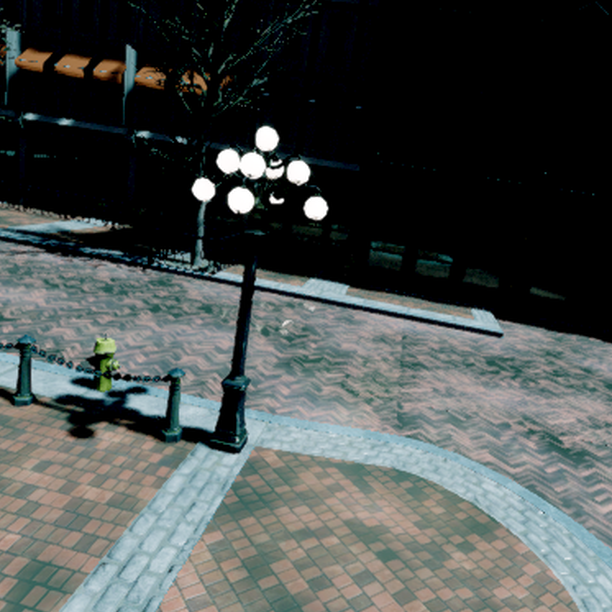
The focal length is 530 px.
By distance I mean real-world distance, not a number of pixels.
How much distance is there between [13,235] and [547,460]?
15.8m

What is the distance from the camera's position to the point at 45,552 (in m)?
4.43

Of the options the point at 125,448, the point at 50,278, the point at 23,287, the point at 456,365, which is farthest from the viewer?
the point at 50,278

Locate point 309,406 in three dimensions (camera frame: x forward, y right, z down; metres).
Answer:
(8.09, 0.06, 1.53)

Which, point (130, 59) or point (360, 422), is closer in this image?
point (360, 422)

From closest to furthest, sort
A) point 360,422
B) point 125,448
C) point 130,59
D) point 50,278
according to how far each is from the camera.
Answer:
point 125,448 → point 360,422 → point 50,278 → point 130,59

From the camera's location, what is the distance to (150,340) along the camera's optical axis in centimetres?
978

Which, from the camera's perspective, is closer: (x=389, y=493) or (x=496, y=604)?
(x=496, y=604)

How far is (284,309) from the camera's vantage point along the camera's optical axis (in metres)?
13.2

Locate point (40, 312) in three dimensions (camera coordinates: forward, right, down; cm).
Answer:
(1036, -518, 12)

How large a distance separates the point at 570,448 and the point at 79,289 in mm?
10512

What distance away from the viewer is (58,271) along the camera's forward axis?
13483 mm

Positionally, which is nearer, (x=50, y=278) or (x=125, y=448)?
(x=125, y=448)

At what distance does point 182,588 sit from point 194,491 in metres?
1.24

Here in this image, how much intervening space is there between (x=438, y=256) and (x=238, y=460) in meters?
11.6

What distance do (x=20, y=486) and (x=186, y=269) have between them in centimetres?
1036

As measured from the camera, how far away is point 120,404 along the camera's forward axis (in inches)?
275

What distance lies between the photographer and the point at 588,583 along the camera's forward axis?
511 centimetres

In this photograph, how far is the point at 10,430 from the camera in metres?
6.07

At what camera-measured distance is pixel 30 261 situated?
14023 millimetres

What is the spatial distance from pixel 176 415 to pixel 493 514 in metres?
3.84

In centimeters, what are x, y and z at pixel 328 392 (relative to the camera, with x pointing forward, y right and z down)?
(866, 38, 142)

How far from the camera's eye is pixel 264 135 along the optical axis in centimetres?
539
